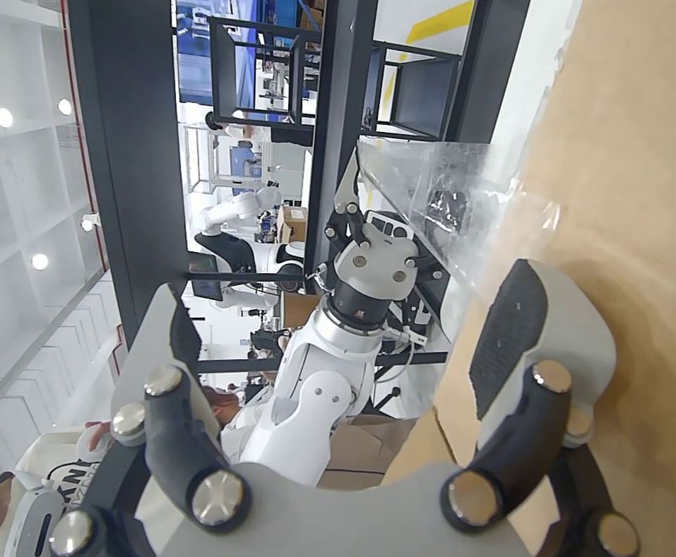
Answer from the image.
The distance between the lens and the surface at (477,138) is 0.660 metres.
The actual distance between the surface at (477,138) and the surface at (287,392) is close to 0.604 metres.
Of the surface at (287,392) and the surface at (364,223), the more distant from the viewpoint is the surface at (287,392).
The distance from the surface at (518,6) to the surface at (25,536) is 1.320 metres.
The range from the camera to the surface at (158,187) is 0.621 metres.
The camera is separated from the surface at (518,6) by 0.545 metres.
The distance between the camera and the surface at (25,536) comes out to 0.626 metres.
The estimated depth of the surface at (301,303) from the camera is 0.636 metres.
